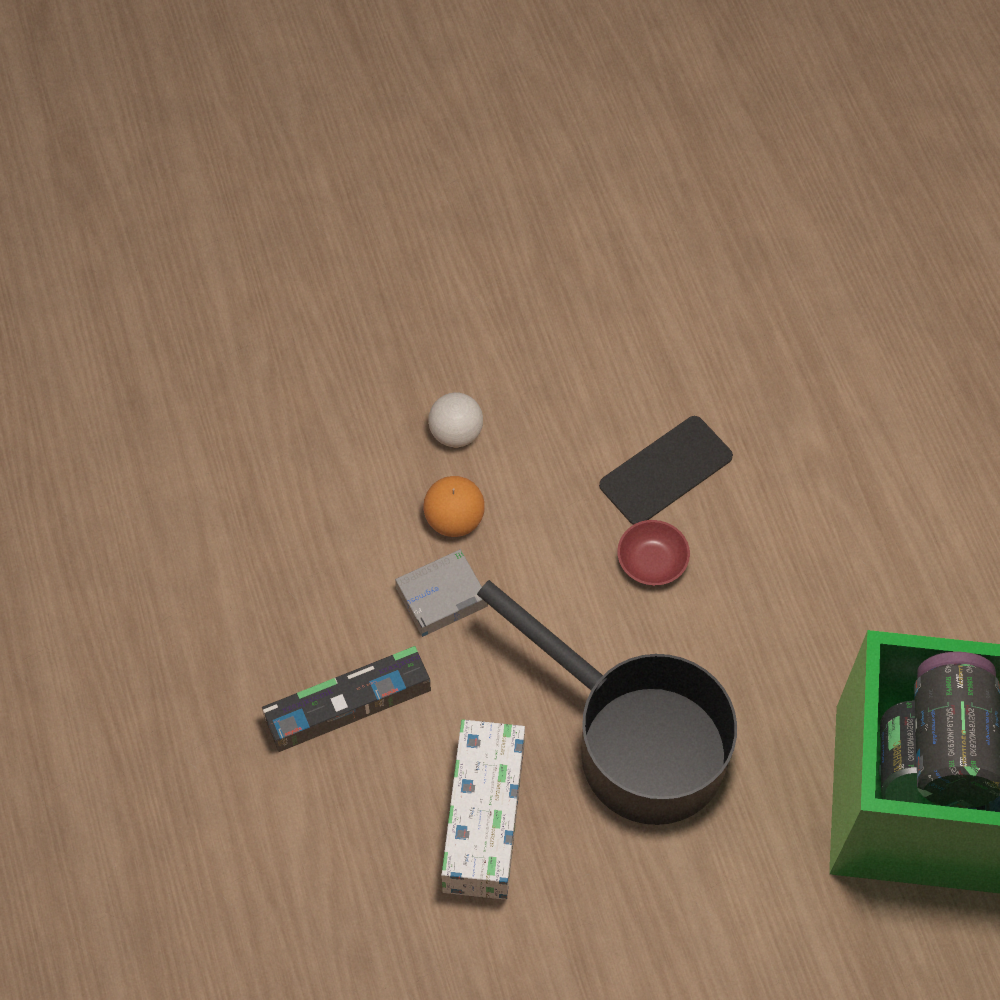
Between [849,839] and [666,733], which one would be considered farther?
[666,733]

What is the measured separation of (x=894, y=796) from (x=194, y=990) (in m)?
0.78

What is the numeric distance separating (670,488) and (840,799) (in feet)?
1.47

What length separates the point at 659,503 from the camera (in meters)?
2.50

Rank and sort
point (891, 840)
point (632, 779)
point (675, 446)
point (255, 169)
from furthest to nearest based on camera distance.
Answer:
point (255, 169)
point (675, 446)
point (632, 779)
point (891, 840)

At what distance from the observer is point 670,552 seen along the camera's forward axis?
8.105 ft

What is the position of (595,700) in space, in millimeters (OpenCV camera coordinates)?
(107, 225, 2326)

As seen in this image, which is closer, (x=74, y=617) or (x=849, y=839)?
(x=849, y=839)

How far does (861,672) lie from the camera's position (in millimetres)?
2203

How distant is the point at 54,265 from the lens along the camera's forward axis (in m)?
2.66

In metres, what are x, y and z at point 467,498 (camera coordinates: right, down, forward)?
(-0.038, -0.002, 2.435)

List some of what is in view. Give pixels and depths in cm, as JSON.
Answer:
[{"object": "phone", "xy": [665, 470], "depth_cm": 251.7}, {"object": "pot", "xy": [643, 726], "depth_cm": 237.0}]

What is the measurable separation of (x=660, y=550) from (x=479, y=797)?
1.308 ft

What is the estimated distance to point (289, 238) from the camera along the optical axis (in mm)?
2679

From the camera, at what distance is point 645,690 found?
94.10 inches

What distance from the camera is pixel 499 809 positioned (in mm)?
2258

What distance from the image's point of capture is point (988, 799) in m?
2.13

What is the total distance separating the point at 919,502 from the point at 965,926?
1.711ft
